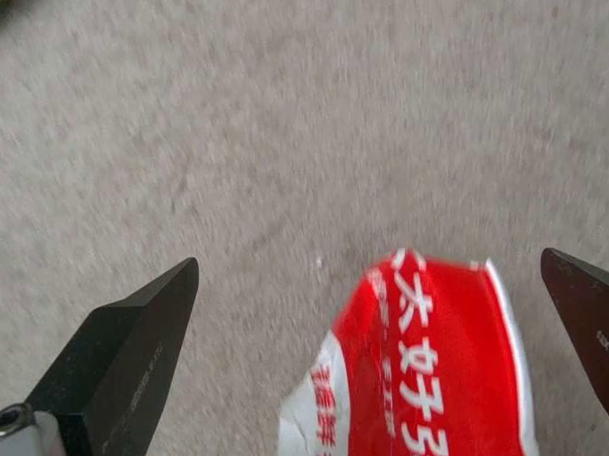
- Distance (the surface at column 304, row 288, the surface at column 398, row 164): 2.8 in
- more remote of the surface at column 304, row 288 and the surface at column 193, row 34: The surface at column 193, row 34
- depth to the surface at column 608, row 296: 3.7 in
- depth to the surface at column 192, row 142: 9.8 in
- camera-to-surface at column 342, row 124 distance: 9.4 in
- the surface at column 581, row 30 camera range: 9.4 in
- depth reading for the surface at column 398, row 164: 8.9 in
